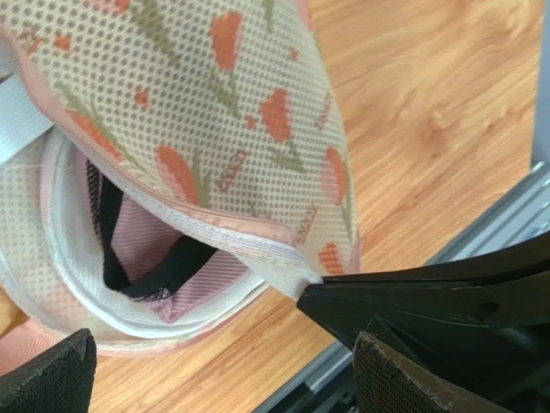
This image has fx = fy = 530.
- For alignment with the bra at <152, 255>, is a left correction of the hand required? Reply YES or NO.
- YES
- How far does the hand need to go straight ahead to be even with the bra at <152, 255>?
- 9.1 cm
